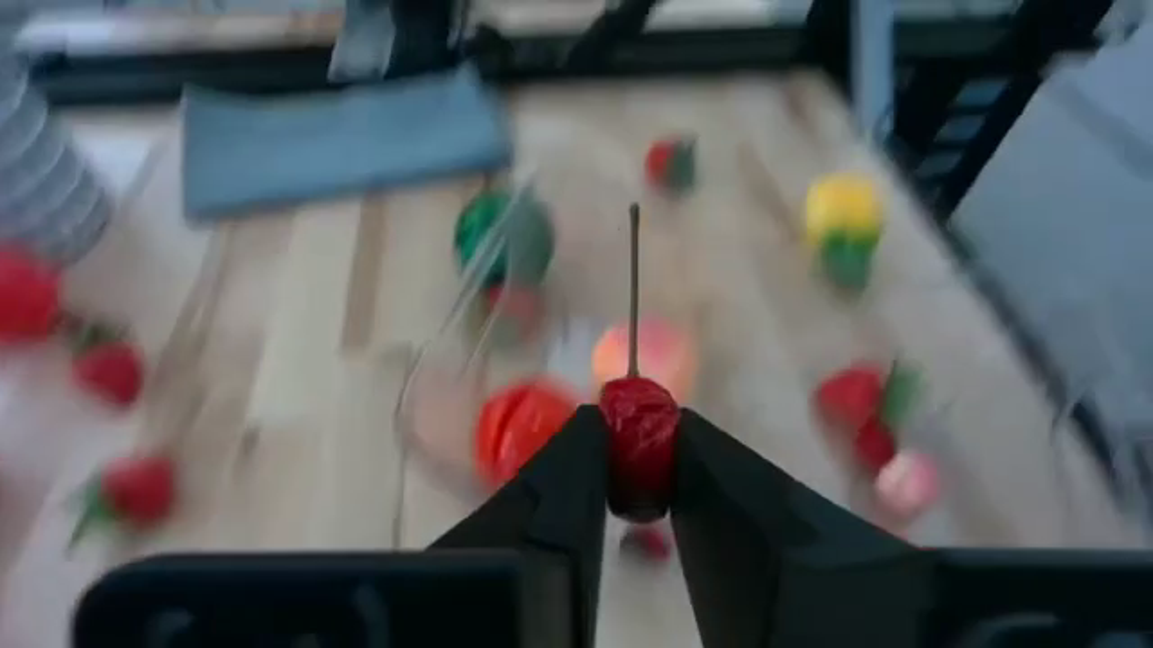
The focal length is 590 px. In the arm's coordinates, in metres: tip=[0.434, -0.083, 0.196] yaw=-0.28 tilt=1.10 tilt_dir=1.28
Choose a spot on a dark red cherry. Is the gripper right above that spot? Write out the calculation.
Dark red cherry: at (638, 429)
Where the gripper would land: (635, 431)
Gap right in the image ≈ -0.002 m
Gap up in the image ≈ -0.009 m
Image right, in the arm's axes = (cos(yaw), sin(yaw)) = (cos(-0.28), sin(-0.28)) = (0.961, -0.276)
Image up, in the arm's axes = (-sin(yaw), cos(yaw)) = (0.276, 0.961)
Move = gap right · image right + gap up · image up = -0.002 · (0.961, -0.276) + (-0.009) · (0.276, 0.961) = (-0.004, -0.008) m
New position = tip + move = (0.434, -0.083) + (-0.004, -0.008) = (0.430, -0.091) m
Length of the move = √((-0.004)² + (-0.008)²) = 0.009 m
Lined up (within 0.02 m)? 0.009 < 0.02, so yes
